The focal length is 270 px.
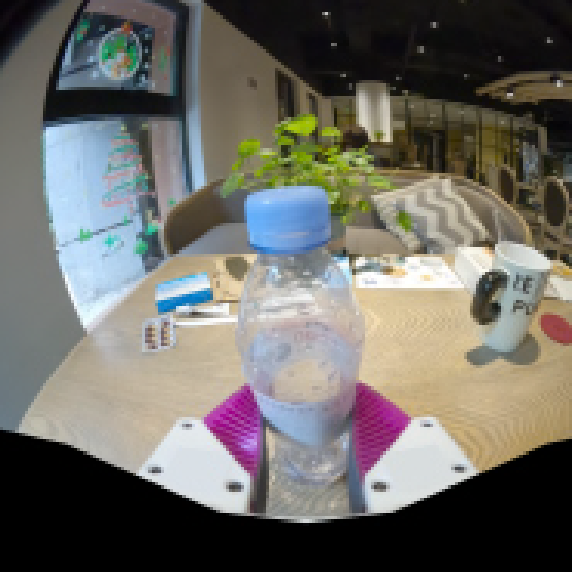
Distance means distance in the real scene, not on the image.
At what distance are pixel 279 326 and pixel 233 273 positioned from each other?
411 mm

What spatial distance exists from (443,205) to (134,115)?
5.511 ft

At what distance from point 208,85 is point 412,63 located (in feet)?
14.132

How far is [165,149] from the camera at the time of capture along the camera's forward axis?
4.547 ft

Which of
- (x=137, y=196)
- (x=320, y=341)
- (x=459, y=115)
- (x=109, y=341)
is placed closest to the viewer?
(x=320, y=341)

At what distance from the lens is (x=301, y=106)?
4.097 m

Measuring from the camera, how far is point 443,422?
20.7 centimetres

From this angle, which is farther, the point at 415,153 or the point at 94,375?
the point at 415,153

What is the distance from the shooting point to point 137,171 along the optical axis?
47.13 inches

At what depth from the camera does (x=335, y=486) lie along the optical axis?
17.2cm

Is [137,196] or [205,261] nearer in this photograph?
[205,261]

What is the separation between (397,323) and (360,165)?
0.285m

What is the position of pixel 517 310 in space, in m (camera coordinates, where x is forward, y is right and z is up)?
(0.230, 0.273, -0.033)

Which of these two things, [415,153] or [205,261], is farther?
[415,153]

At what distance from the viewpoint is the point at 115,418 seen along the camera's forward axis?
23.6 centimetres

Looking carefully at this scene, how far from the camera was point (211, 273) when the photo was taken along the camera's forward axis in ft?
1.855

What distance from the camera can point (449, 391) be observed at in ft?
0.784

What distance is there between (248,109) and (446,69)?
13.754 feet

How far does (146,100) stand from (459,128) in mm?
6332

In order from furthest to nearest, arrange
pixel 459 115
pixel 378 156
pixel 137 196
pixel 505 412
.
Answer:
pixel 459 115 → pixel 378 156 → pixel 137 196 → pixel 505 412

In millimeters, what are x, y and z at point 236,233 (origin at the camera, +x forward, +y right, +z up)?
(1426, -270, 281)

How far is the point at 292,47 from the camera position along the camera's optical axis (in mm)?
2874

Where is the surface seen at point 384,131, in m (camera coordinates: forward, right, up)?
(4.233, 1.815, 2.914)
